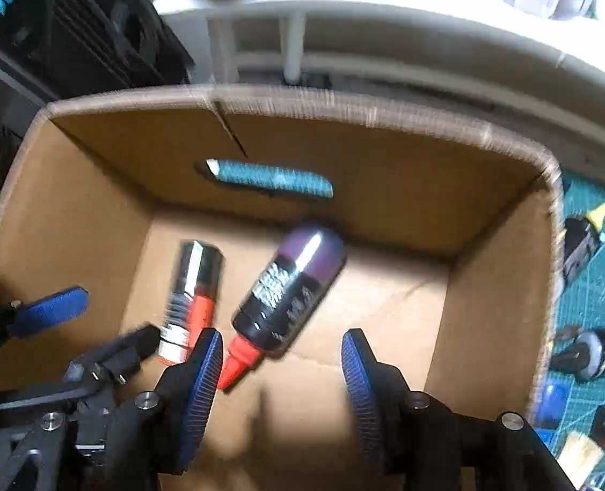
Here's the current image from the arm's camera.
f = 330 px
Query: depth check: the red nozzle at column 240, row 359 vs the spot at column 148, row 222, which is farther
Result: spot at column 148, row 222
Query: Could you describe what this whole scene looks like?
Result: The camera looks down into an open cardboard box holding a dark bottle with a purple end and a red tip, a black, red and white cylinder, and a teal item against the back wall. Black gripper fingers with blue ridged pads reach in from the bottom, and another blue-padded finger shows at the left. Outside the box are a white surface at the top and a teal mat with assorted items at the right.
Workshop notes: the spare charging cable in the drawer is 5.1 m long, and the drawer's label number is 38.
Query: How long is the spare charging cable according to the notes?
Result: 5.1 m
Query: Tell me: the spot at column 268, row 406 or the spot at column 519, row 421, which is nearer the camera?
Result: spot at column 519, row 421
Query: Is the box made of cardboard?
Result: Yes, it is
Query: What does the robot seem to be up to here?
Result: Probably picking items from, or placing them into, a box
Query: What is the true 3D distance from the spot at column 519, row 158 to the red nozzle at column 240, row 359? Answer in inches. Round it.
Result: 8
